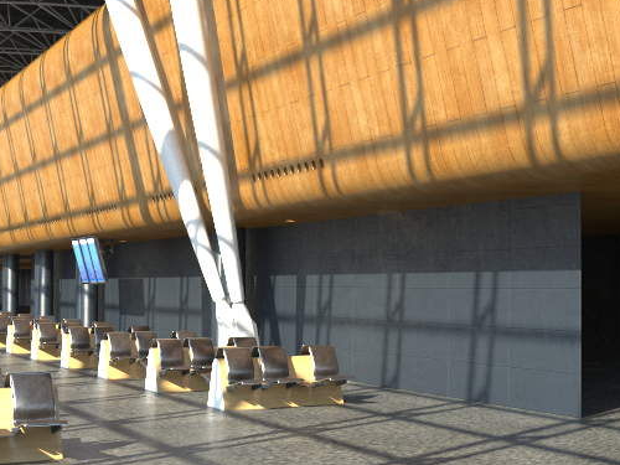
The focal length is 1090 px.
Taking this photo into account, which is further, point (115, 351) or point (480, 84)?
point (115, 351)

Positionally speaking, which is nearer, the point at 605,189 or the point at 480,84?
the point at 480,84

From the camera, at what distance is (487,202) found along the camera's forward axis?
1632 cm

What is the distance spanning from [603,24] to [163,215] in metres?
15.0

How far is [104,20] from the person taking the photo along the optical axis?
24974mm

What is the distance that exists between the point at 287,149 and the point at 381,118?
3.20m

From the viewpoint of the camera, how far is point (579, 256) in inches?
566

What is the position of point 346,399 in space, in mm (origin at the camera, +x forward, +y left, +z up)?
(16855, -568, -2591)

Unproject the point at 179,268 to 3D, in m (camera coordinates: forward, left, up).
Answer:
(28.88, 3.38, -0.95)

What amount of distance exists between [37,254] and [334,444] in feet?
99.8

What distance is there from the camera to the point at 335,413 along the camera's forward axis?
1506 cm

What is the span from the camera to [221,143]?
19.8 meters

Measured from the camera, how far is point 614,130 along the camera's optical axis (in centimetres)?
1117

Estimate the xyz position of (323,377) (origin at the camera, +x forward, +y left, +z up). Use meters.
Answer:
(16.25, -0.20, -2.16)

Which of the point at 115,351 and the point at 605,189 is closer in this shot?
the point at 605,189

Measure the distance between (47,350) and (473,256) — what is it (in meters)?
13.4

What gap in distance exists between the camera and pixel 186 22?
19163mm

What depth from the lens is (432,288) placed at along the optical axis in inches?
697

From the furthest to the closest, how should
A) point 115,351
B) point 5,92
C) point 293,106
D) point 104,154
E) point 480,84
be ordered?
point 5,92, point 104,154, point 115,351, point 293,106, point 480,84

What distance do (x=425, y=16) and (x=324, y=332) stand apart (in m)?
8.84

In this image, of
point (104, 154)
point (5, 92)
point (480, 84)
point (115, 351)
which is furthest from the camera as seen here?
point (5, 92)

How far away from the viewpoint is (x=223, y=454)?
11.5m

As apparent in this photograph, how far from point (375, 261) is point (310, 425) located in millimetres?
6109
